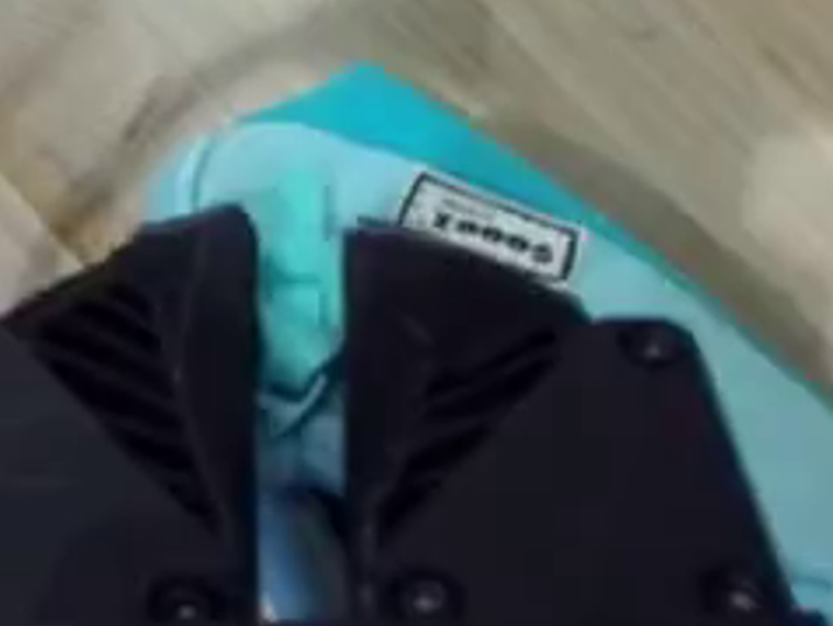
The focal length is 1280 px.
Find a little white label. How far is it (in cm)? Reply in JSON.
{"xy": [456, 211], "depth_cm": 23.6}
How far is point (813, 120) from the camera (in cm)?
26.6
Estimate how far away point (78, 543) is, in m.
0.131
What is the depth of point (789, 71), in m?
0.266
